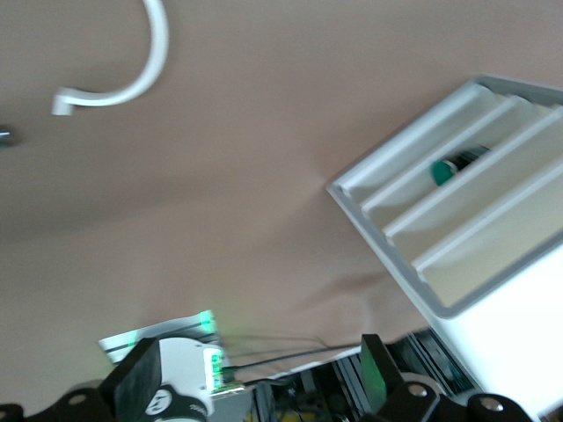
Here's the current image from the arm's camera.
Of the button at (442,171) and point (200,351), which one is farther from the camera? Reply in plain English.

I'd go with point (200,351).

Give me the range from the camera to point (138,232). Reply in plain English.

I'd say 49.5 cm.

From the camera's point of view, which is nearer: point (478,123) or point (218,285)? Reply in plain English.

Point (478,123) is nearer the lens.

